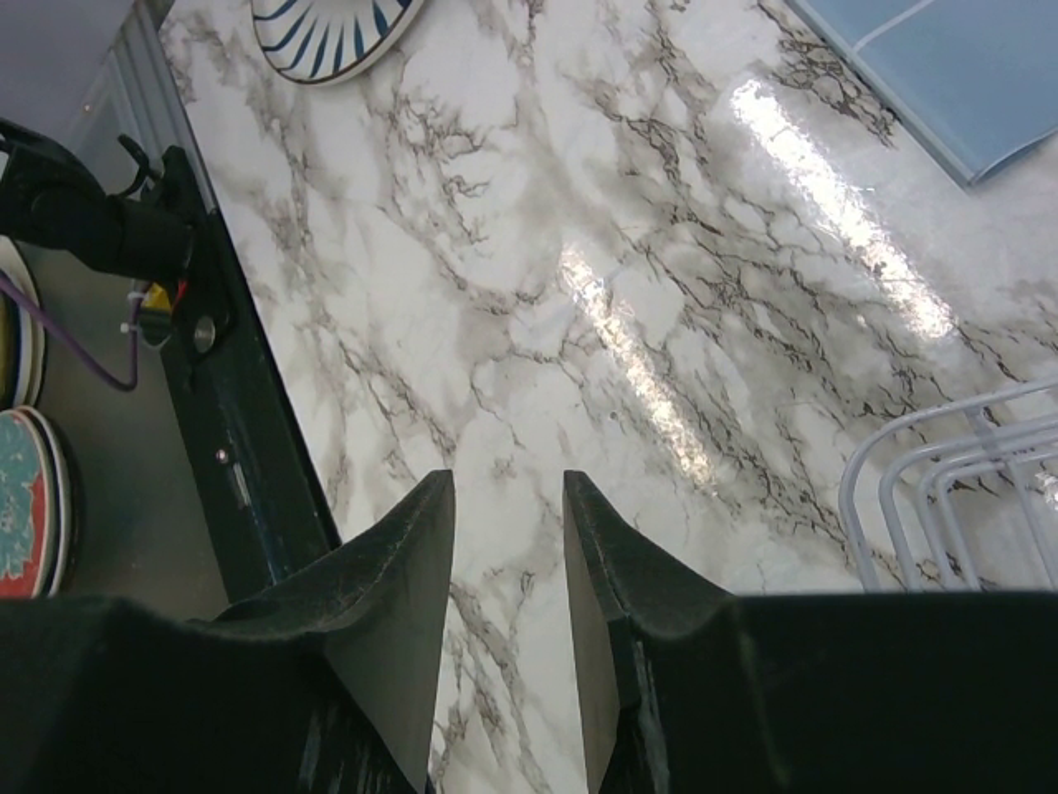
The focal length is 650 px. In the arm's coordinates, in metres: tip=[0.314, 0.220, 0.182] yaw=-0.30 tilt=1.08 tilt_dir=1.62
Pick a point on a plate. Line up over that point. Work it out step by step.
Plate: pixel (314, 42)
Going straight down, the gripper lands at: (726, 475)
Offset right in the picture ≈ -0.270 m
Offset up in the picture ≈ 0.306 m
Picture right, in the arm's axes = (cos(yaw), sin(yaw)) = (cos(-0.30), sin(-0.30)) = (0.955, -0.296)
Picture up, in the arm's axes = (-sin(yaw), cos(yaw)) = (0.296, 0.955)
Move = offset right × picture right + offset up × picture up = -0.270 × (0.955, -0.296) + 0.306 × (0.296, 0.955) = (-0.167, 0.372) m
Goal = tip + move = (0.314, 0.220) + (-0.167, 0.372) = (0.147, 0.592) m
Length of the move = √((-0.167)² + 0.372²) = 0.408 m
Lined up before moving (within 0.02 m)? 0.408 ≥ 0.02, so no
